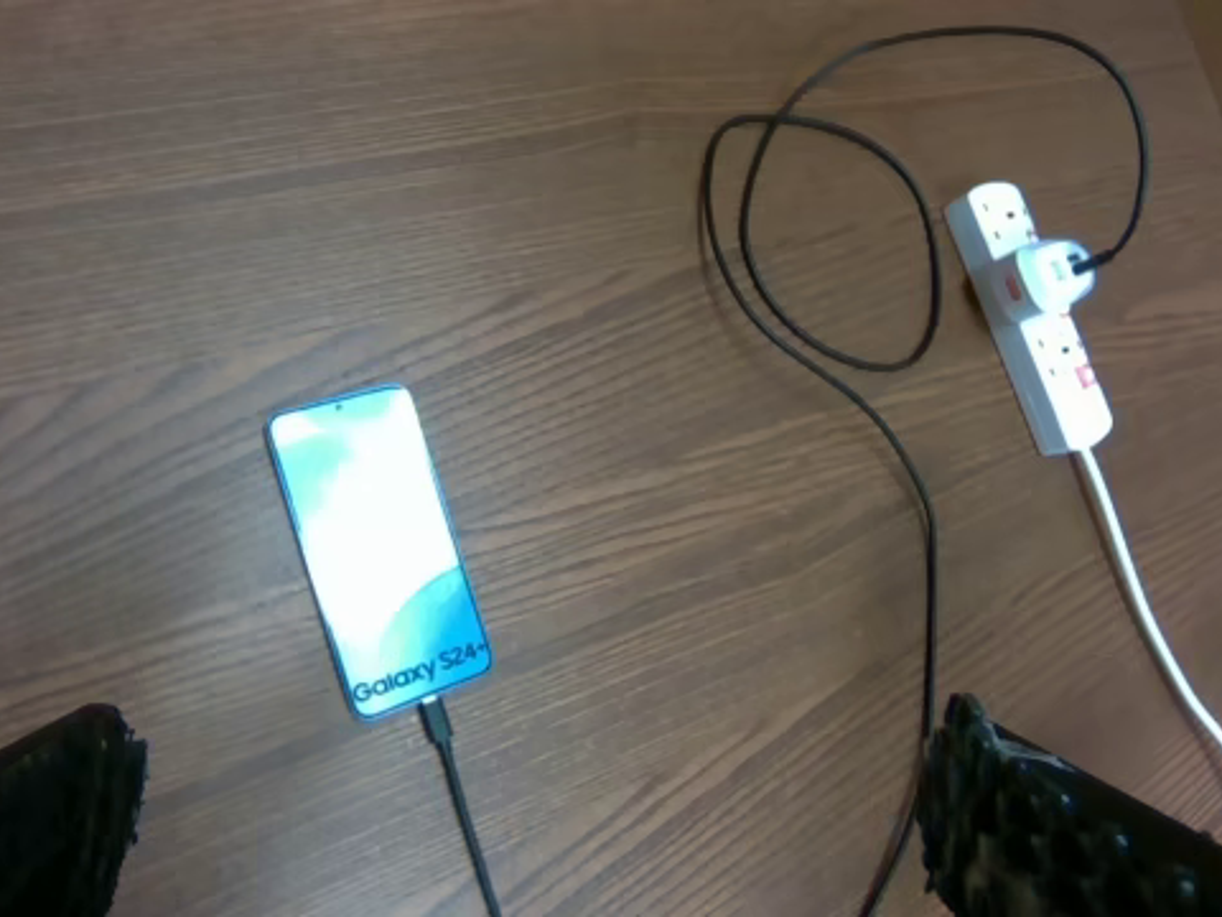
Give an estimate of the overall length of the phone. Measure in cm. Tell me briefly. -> I make the phone about 15.6 centimetres.
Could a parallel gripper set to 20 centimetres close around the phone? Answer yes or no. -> yes
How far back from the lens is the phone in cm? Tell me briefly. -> Estimated at 42.0 centimetres.
